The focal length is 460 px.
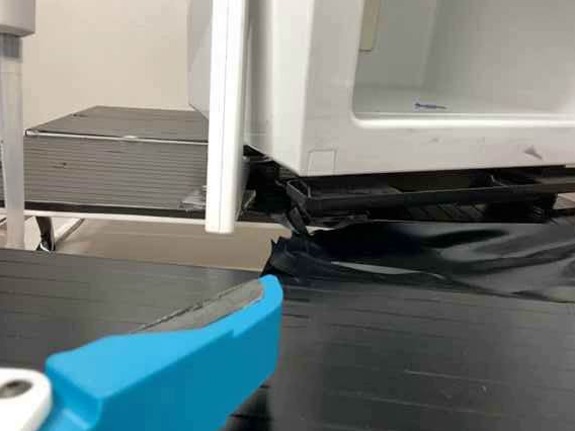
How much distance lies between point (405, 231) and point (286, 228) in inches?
3.08

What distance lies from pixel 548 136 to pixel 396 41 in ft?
0.912

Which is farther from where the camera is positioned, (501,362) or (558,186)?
(558,186)

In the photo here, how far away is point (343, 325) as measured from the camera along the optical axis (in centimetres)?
20.3

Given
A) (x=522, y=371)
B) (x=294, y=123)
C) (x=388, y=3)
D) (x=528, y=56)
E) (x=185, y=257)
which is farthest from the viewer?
(x=388, y=3)

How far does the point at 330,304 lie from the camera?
220mm

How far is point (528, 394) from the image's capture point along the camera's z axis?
17.1 centimetres

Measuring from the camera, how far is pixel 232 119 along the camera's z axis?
0.277m

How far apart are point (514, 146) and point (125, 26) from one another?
36.44 inches

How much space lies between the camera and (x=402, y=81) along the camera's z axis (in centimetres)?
58.3

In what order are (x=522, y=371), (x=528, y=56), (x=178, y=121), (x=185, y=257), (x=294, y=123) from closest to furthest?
1. (x=522, y=371)
2. (x=294, y=123)
3. (x=185, y=257)
4. (x=528, y=56)
5. (x=178, y=121)

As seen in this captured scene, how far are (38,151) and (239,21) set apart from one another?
0.328 metres

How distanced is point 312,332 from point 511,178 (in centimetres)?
24.5

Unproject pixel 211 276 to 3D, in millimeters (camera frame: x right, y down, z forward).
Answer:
(-41, 33, 240)

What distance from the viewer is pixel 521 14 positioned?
452 mm

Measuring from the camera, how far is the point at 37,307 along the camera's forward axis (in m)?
0.205

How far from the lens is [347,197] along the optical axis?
27.8 centimetres

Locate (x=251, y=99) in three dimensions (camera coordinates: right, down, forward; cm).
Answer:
(-2.4, -7.9, 31.1)

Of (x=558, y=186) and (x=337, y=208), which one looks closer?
(x=337, y=208)

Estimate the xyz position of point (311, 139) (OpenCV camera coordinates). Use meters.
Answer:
(0.014, -0.044, 0.262)

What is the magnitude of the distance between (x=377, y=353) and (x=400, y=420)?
0.035 meters

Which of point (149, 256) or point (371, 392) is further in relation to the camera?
point (149, 256)

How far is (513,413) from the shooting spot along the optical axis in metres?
0.161
